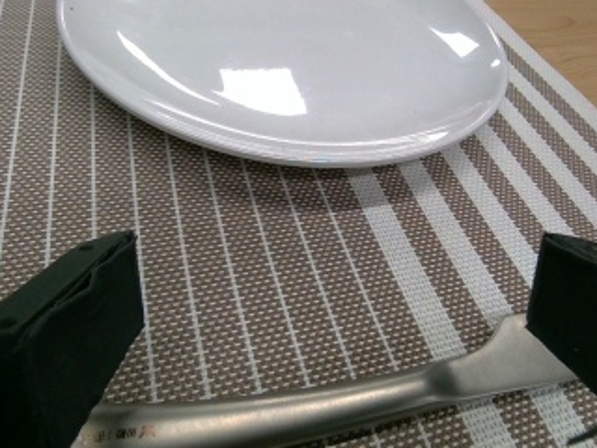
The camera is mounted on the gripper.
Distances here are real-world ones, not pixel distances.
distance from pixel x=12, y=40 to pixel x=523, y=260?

226 mm

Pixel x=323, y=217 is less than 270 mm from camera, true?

yes

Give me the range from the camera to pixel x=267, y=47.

192 mm

